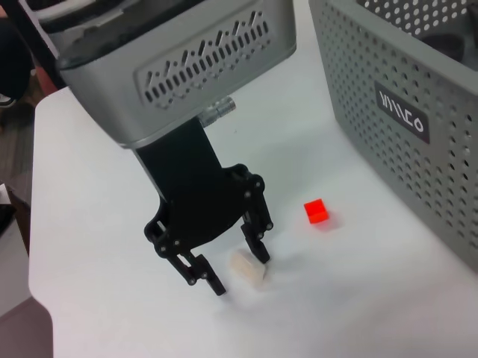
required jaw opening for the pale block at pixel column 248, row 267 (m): 0.020
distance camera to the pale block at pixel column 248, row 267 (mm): 366
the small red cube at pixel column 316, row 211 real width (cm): 1.6
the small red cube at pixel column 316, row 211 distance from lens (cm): 37.1
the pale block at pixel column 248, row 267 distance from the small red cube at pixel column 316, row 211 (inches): 2.8
